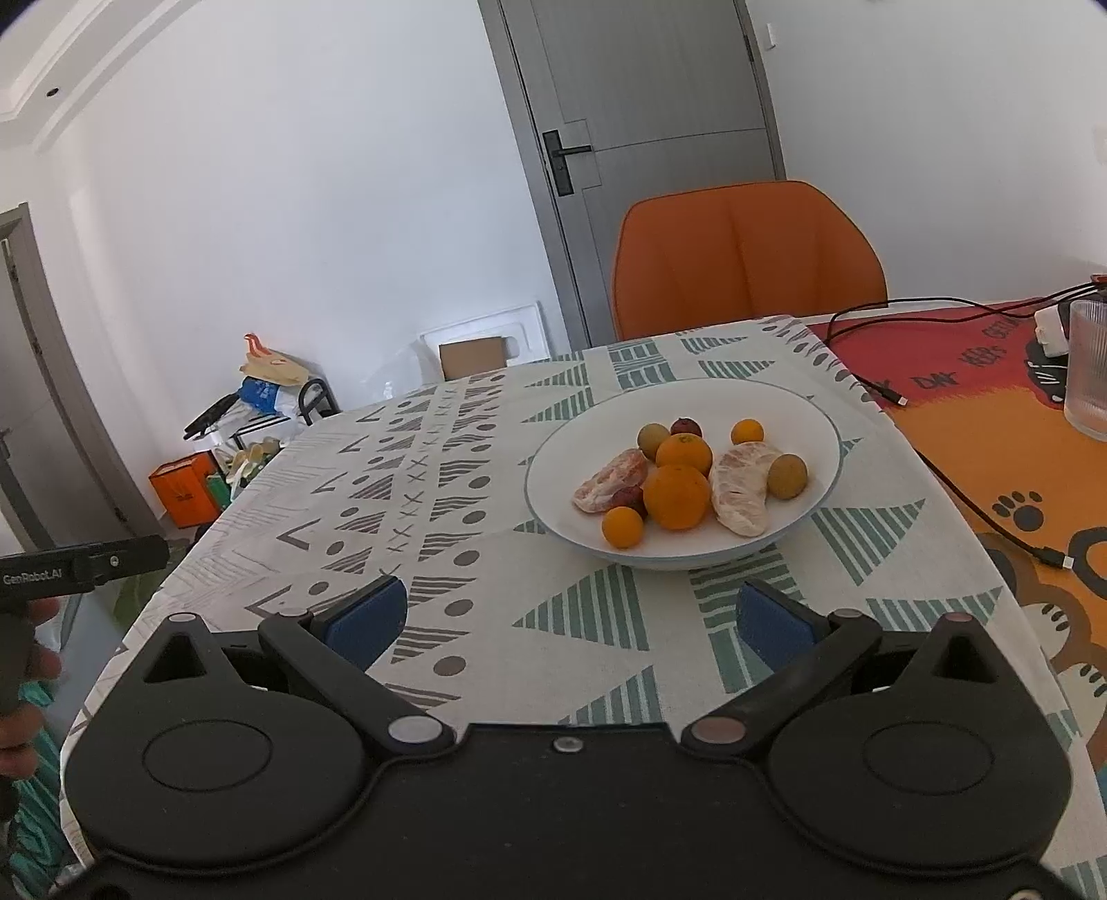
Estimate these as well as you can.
To bring the yellow fruit at x=624, y=526 to the white plate at x=797, y=426, should the robot move it toward the left or the right side of the image? Answer in JSON. Answer: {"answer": "right"}
Is the small orange fruit at x=678, y=491 too wide for a parallel gripper with a 2 inches stroke? Answer in JSON. Answer: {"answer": false}
What displacement of the white plate at x=797, y=426, in camera-frame left/right, up/down and forward/back, would make it coincide with the small orange fruit at x=678, y=491? Report lengths in inches. Positive means right and down and forward. Answer in JSON. Answer: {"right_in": -3.7, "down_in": 1.6, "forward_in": -1.5}
